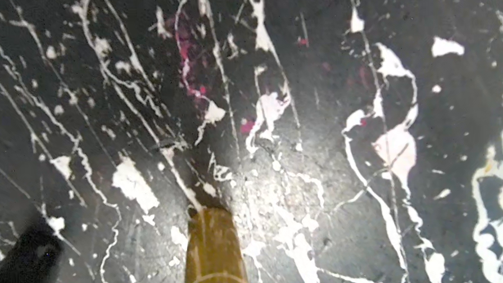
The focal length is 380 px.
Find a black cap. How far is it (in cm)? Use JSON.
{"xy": [23, 278], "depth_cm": 11.6}
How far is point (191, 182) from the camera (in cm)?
13.0
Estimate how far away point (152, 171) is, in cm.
12.8
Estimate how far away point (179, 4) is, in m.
0.111
